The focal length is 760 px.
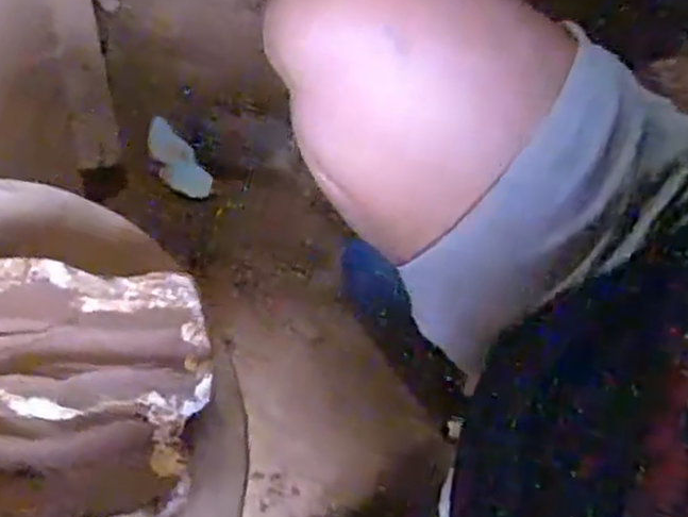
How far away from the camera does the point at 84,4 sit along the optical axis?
898mm

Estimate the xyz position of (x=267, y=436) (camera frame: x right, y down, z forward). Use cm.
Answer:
(-9.0, 18.9, 83.1)

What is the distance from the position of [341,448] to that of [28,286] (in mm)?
439

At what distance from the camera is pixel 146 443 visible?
0.493m

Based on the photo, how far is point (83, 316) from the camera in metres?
0.501

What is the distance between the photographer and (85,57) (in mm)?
891

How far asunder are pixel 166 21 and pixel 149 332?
0.527 metres

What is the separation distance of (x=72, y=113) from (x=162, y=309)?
0.479m

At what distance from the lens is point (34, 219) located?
1.861 ft

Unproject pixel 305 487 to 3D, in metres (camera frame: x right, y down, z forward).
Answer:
(-0.049, 0.238, 0.826)

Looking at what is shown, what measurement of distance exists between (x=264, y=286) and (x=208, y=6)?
1.146 ft

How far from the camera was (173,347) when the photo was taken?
1.647ft

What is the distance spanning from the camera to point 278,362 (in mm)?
846

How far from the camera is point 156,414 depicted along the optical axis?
496mm

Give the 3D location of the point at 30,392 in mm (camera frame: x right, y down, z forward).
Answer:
(-210, 89, 483)

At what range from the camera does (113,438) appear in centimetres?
48.6
